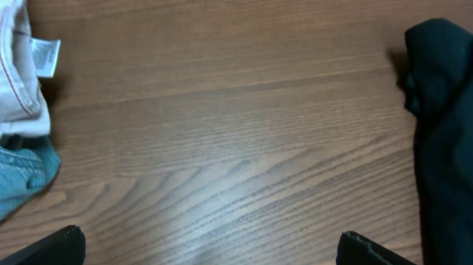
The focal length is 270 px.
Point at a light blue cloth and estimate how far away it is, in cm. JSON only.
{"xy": [13, 172], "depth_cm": 19.9}
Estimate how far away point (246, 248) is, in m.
0.259
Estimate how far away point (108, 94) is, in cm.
29.2
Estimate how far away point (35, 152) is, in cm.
23.7
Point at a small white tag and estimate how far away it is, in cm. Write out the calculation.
Pixel: (44, 48)
Opposite edges: (33, 57), (57, 57)
Size in pixels = 57 - 33 = 24 px
Physical size ~ 2.0 cm
Depth = focal length * physical size / size in pixels = 270 * 2.0 / 24 = 22.5 cm
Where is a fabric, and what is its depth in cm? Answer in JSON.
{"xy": [439, 43], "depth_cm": 31.6}
